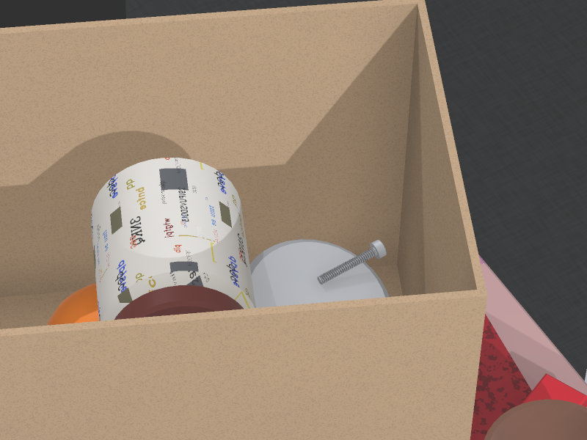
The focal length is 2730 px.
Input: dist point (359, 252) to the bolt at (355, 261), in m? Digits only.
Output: 0.13
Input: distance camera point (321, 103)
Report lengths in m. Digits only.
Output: 1.48
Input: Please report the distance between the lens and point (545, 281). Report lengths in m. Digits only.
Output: 2.67
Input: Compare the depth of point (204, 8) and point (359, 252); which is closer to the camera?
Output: point (359, 252)
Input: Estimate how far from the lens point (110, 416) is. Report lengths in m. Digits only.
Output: 1.34
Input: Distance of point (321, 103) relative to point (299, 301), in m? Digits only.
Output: 0.11
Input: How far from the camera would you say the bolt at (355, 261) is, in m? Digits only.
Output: 1.45
